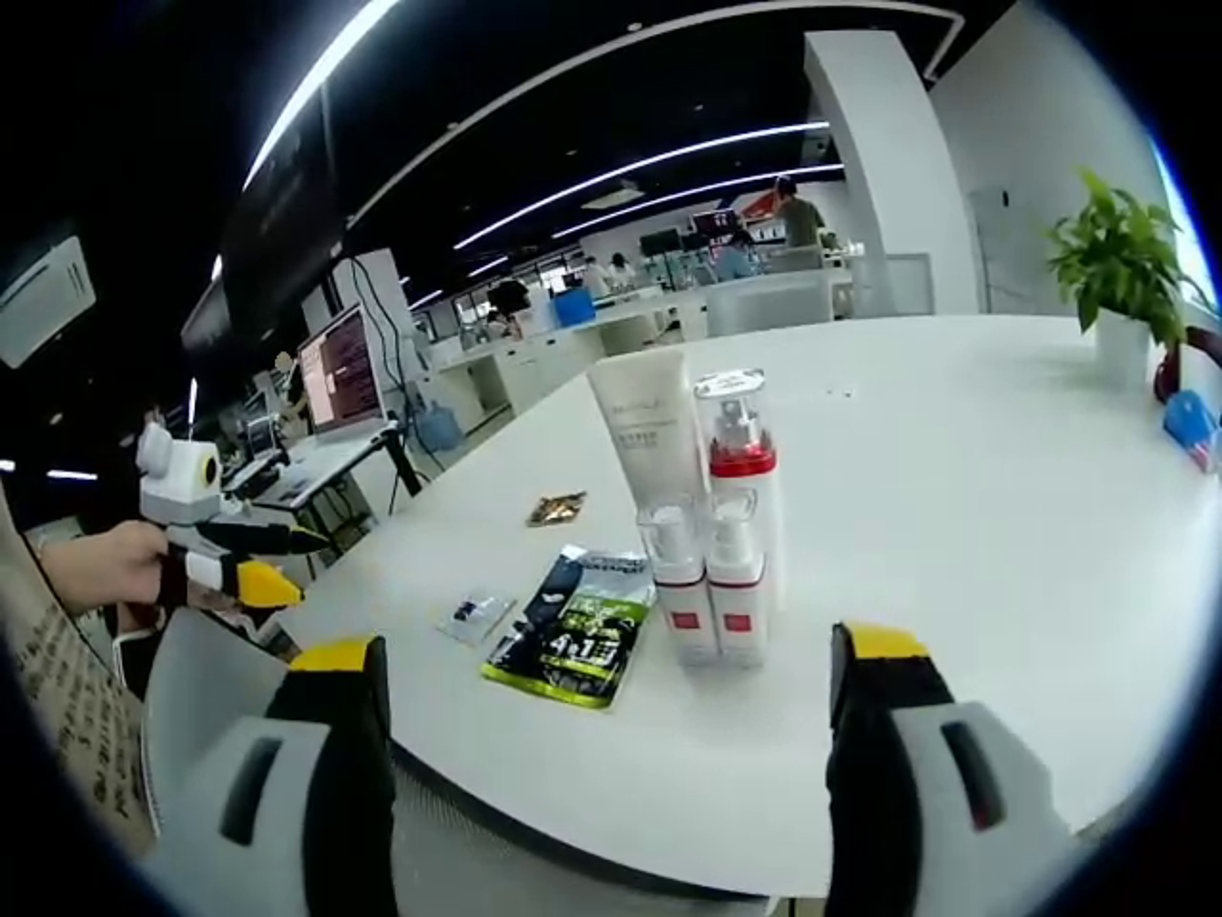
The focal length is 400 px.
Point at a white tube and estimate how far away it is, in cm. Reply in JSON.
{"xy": [642, 390], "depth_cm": 21.6}
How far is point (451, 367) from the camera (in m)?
3.321
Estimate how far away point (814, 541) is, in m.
0.295
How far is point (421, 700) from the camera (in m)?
0.253
